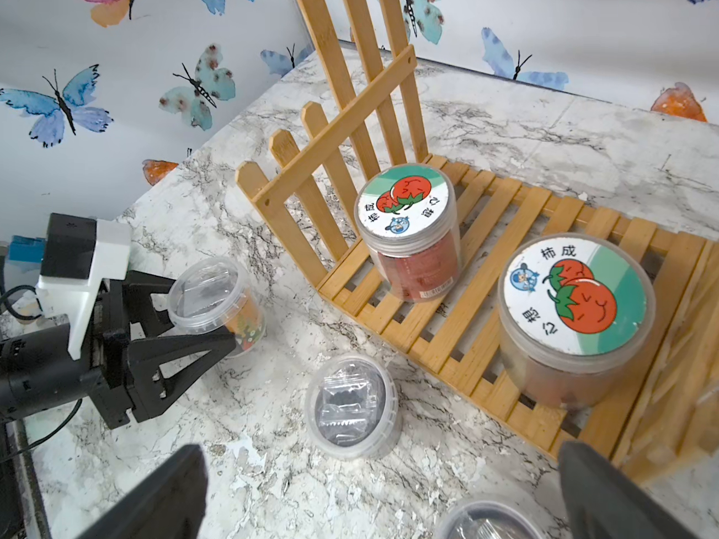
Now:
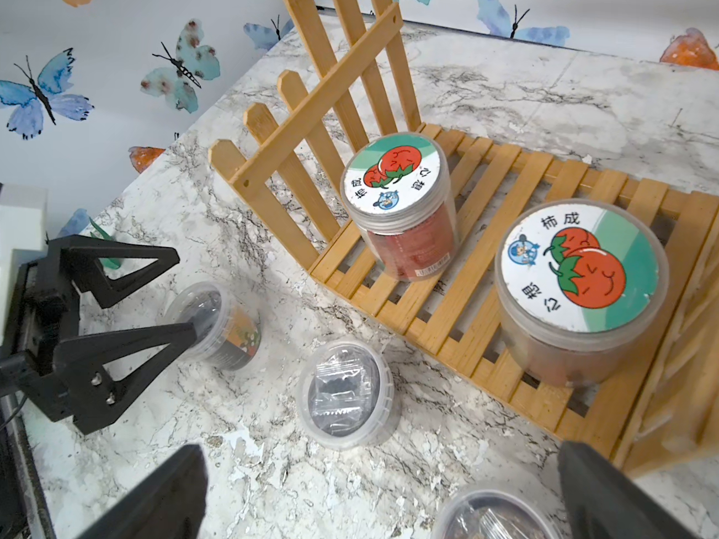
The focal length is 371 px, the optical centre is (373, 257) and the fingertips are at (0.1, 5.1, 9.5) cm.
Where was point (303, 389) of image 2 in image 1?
[310, 400]
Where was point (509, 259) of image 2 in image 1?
[511, 285]
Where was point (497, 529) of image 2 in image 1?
out of view
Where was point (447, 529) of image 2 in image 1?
[446, 538]
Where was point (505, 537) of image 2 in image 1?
out of view
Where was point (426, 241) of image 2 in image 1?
[432, 265]
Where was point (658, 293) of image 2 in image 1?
[645, 322]
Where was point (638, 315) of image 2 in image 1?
[627, 341]
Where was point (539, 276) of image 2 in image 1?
[539, 301]
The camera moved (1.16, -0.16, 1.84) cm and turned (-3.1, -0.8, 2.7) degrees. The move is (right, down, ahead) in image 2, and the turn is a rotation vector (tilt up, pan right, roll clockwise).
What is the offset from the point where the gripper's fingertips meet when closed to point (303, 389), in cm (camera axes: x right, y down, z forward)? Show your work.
Match in image 1: (310, 400)
Lens distortion: small
Corrected for the turn = (310, 400) rotated by (3.1, 0.8, -2.7) degrees = (323, 380)
Parallax in x = 323 - 303 = 20 px
Pixels from centre = 323 - 373 = -50 px
Depth = (focal length × move right - pixels from centre × move ahead) / parallax = (371 × 1.16 - (-50) × 1.84) / 20 = (430.36 - (-92)) / 20 = 522.36 / 20 = 26.1 cm
Right of the camera ≈ -4.9 cm
Down from the camera ≈ 8.7 cm
Offset = (right, down, depth) - fingertips = (-4.9, 8.7, 26.1) - (0.1, 5.1, 9.5) = (-5.0, 3.6, 16.6) cm
Between the fingers? no
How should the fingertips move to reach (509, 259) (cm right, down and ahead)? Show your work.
Match in image 1: (511, 285)
Lens distortion: small
Corrected for the turn = (511, 285) rotated by (3.1, 0.8, -2.7) degrees = (517, 258)
Parallax in x = 517 - 509 = 8 px, too small to triangulate
Depth by eye ≈ 21.4 cm
Right of the camera = (x - centre x) × depth / focal length = (509 - 373) × 21.4 / 371 = 7.8 cm
Down from the camera = (y - centre y) × depth / focal length = (259 - 257) × 21.4 / 371 = 0.1 cm
Offset = (right, down, depth) - fingertips = (7.8, 0.1, 21.4) - (0.1, 5.1, 9.5) = (7.7, -5.0, 11.9) cm
Between the fingers? no
